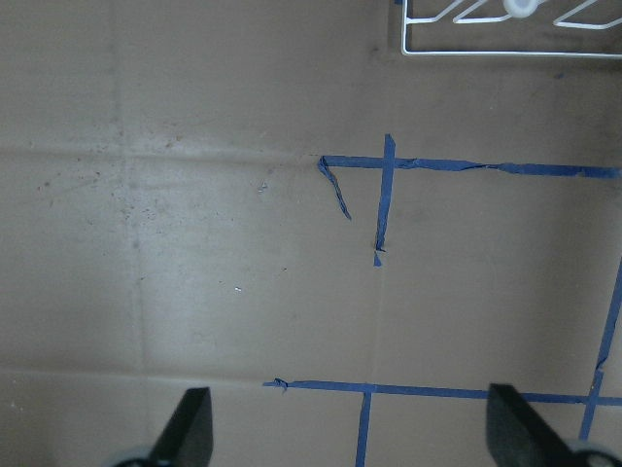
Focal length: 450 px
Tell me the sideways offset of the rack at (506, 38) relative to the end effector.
15.5 cm right.
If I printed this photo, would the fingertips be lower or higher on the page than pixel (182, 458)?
Higher.
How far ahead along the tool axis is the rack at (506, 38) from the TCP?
25.3 cm.
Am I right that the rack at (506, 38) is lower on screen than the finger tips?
No.
